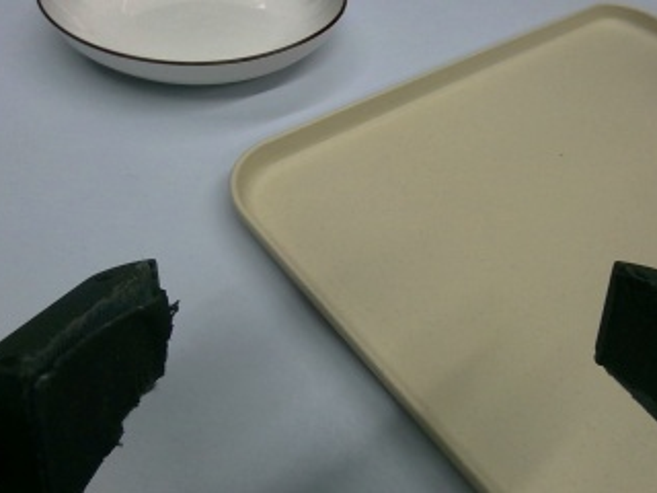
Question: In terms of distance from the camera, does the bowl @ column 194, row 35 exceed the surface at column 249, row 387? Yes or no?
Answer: Yes.

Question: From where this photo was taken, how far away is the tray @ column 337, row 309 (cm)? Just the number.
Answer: 17

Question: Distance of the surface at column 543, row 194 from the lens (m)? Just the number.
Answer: 0.23

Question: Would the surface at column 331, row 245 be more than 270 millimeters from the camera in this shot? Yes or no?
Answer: No.

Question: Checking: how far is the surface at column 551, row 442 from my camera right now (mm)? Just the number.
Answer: 150

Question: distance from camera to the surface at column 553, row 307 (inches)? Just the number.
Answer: 7

